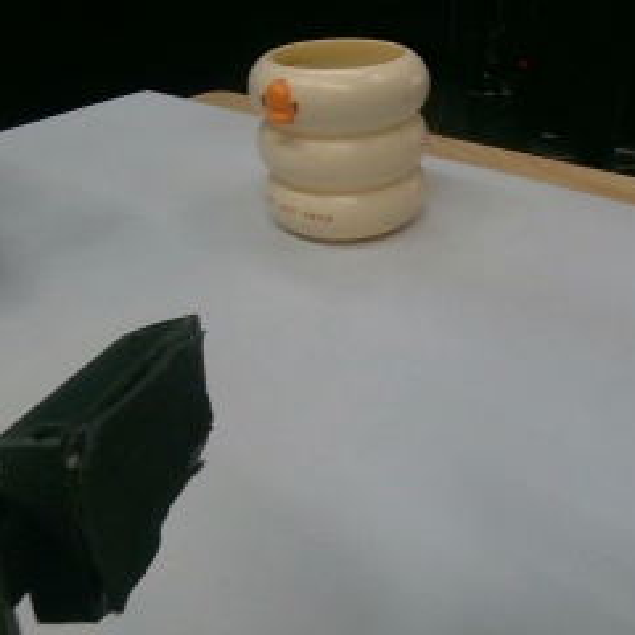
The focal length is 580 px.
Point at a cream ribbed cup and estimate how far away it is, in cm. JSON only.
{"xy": [339, 141], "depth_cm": 31.0}
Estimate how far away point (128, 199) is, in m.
0.405
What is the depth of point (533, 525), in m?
0.192
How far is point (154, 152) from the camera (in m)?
0.481
